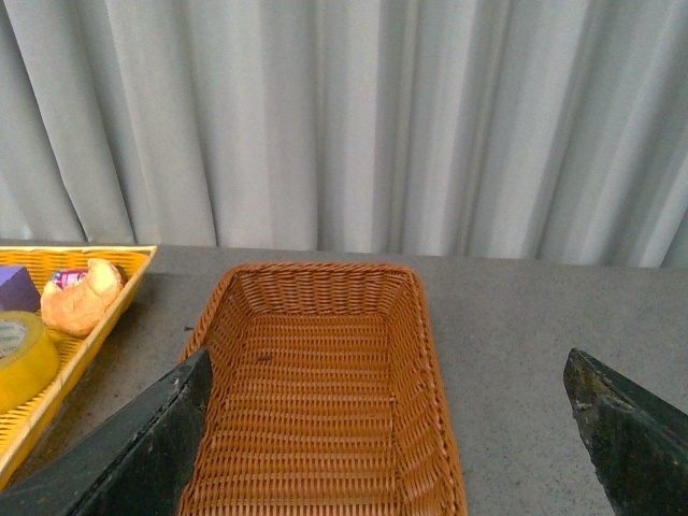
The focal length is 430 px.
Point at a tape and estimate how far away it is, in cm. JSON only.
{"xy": [29, 359], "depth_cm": 42.9}
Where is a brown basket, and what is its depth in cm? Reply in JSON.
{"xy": [328, 421], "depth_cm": 40.7}
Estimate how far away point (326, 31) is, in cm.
57.1
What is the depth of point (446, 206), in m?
0.68
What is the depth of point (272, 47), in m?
0.55
